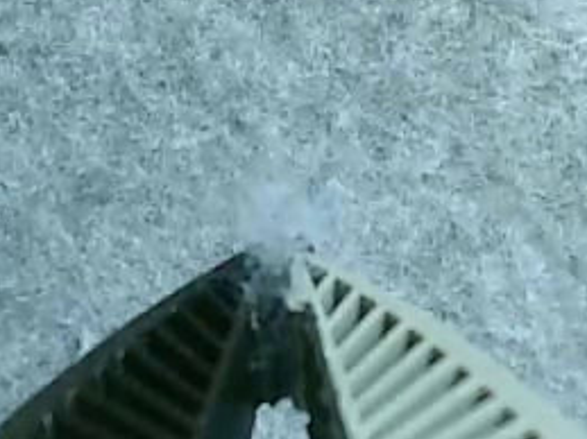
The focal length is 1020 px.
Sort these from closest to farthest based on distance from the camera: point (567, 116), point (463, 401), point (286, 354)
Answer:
point (463, 401)
point (286, 354)
point (567, 116)

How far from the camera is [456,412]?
0.328 ft

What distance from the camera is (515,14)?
0.564 feet

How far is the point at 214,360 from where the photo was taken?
0.12 m

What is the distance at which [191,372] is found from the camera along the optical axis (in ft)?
0.37

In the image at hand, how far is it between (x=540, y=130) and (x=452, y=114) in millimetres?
15

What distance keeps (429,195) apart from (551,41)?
34mm

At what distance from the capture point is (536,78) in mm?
171

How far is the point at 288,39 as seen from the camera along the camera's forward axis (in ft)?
0.57

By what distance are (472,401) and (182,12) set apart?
0.10m

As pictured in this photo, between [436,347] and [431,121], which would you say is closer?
[436,347]

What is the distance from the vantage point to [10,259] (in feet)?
0.57

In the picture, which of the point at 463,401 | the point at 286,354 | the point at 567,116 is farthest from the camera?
the point at 567,116

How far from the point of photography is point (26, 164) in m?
0.18

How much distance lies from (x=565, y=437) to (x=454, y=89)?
88mm

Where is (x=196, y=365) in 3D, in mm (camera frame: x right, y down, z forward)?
(-10, 15, 112)

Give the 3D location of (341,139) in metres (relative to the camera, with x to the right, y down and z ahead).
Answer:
(0.008, -0.014, 0.172)

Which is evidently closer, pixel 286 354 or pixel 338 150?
pixel 286 354

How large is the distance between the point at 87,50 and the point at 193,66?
0.02 m

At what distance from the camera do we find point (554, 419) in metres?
0.10

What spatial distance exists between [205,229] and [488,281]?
4.8 cm

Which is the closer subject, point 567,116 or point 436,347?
point 436,347

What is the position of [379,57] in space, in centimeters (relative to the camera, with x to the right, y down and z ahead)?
(1.5, -2.8, 17.3)
